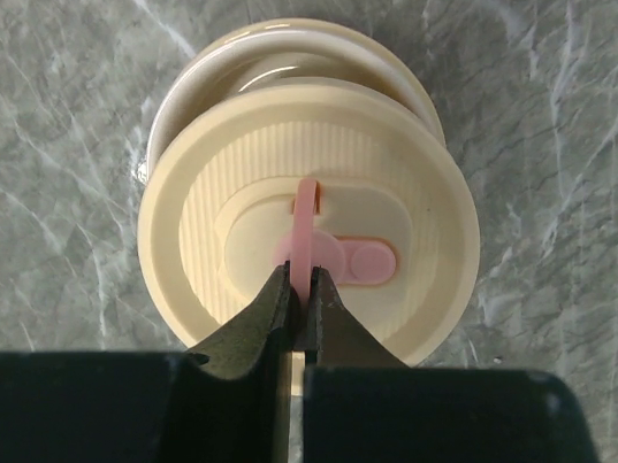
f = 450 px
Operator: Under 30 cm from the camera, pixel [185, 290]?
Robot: Yes
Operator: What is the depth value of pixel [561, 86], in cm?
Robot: 19.7 cm
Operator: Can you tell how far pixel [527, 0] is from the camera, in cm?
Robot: 18.5 cm
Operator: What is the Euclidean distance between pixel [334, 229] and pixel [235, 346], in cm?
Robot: 7.4 cm
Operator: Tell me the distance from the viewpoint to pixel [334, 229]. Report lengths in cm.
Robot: 14.9 cm
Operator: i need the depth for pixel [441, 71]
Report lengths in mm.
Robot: 198 mm
